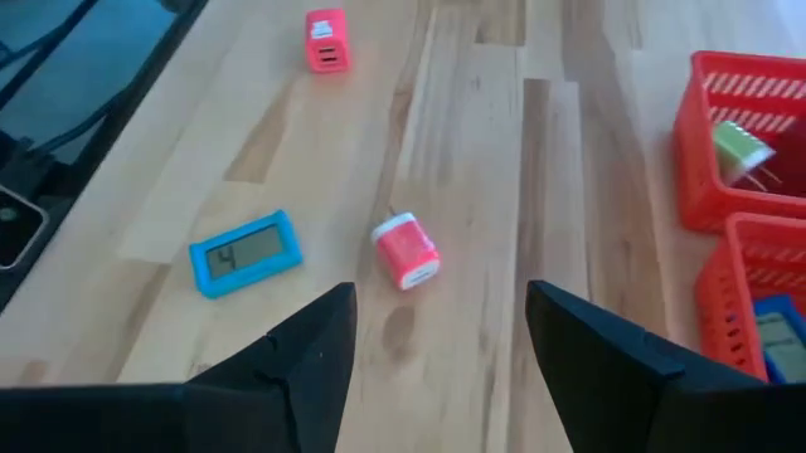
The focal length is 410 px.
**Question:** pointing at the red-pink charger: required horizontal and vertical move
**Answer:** 0.078 m to the left, then 0.080 m up

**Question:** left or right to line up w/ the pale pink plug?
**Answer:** left

